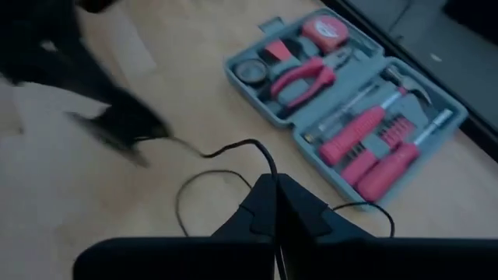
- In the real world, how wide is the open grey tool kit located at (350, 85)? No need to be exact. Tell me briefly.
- The open grey tool kit located at (350, 85) has a width of 27 centimeters.
